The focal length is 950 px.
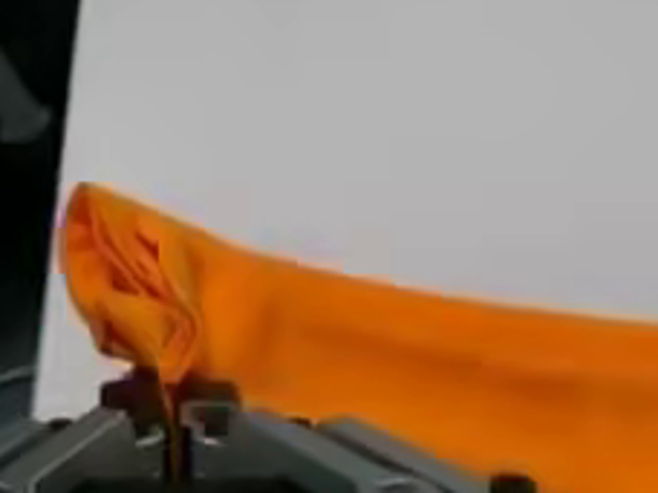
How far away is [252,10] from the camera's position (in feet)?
1.76

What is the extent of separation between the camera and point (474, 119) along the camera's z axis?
0.44m

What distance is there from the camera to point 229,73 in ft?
1.61

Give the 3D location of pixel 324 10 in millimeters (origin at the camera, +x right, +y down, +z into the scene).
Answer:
(-3, -131, 528)

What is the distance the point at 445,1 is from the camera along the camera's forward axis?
520 mm

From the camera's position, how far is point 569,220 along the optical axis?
392 millimetres

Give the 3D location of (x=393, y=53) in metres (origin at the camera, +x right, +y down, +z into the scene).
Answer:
(0.031, -0.098, 0.490)

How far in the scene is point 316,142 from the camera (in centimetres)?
44.4

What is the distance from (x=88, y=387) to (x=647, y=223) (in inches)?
8.58

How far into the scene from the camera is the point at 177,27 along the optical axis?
0.54 meters

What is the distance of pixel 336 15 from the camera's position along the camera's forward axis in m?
0.52

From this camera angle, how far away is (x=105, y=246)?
26.3 cm

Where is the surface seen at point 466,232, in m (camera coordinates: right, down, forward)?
(0.051, -0.006, 0.392)

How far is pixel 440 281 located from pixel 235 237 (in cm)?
8.6

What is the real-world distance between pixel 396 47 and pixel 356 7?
49 mm
